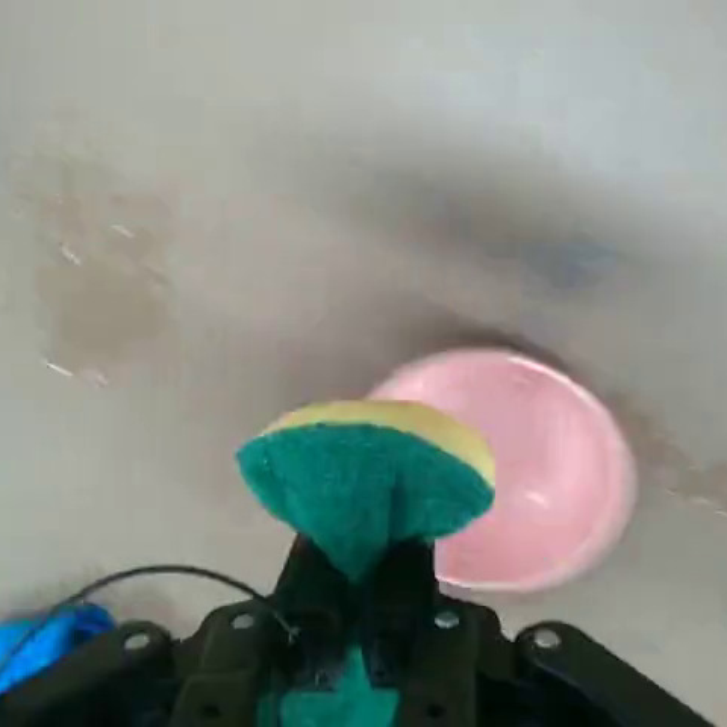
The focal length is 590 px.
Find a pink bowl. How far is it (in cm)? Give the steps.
Pixel: (561, 508)
Edge pixels: (472, 348), (558, 581)
Apparent size = sqrt((558 - 472)**2 + (581 - 348)**2) = 248 px
Real size ~ 12.9 cm
Distance from the camera = focal length * real size / apparent size = 590 * 12.9 / 248 = 30.7 cm
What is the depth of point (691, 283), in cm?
29.2
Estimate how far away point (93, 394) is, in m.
0.383
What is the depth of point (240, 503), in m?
0.394
